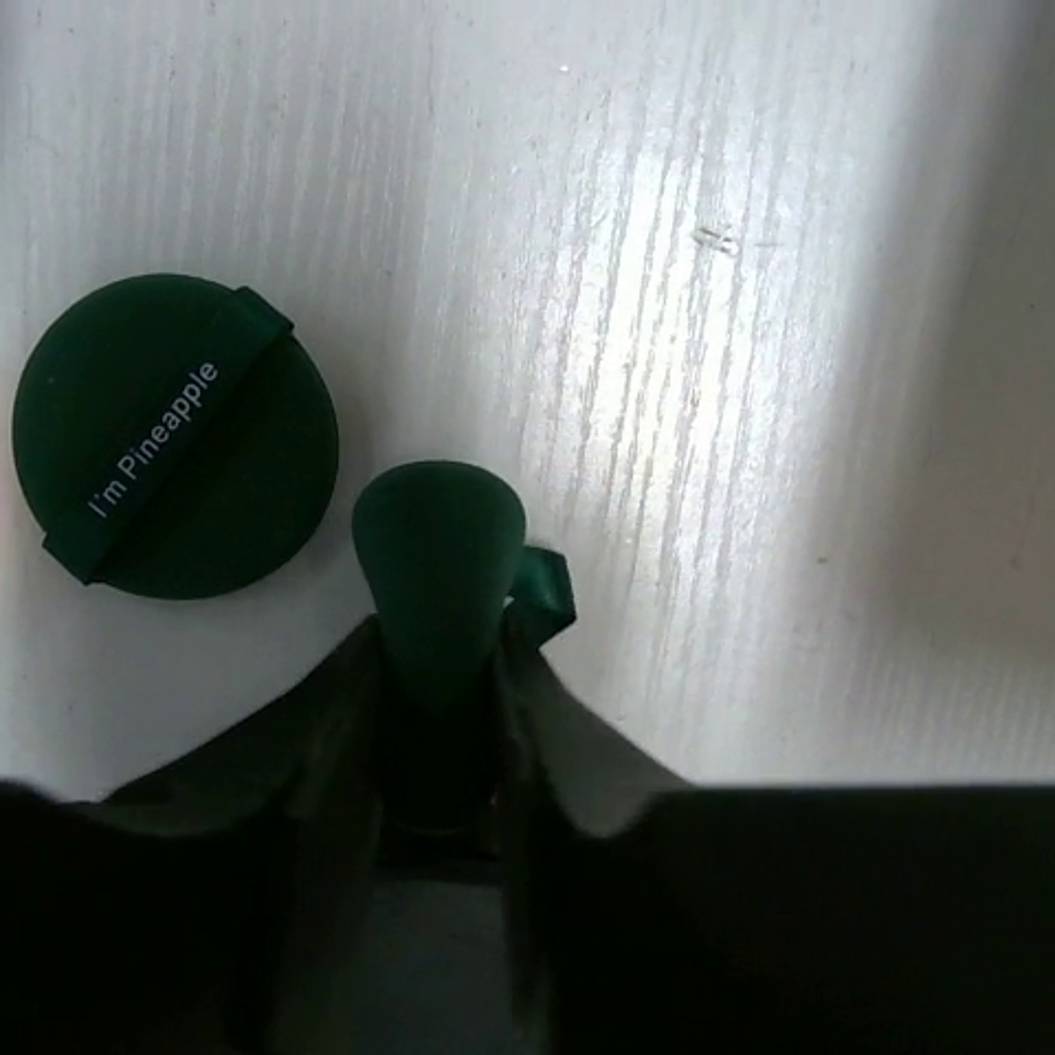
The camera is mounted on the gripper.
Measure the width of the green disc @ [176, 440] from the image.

About 0.052 m across.

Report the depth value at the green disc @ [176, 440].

I'd estimate 0.135 m.

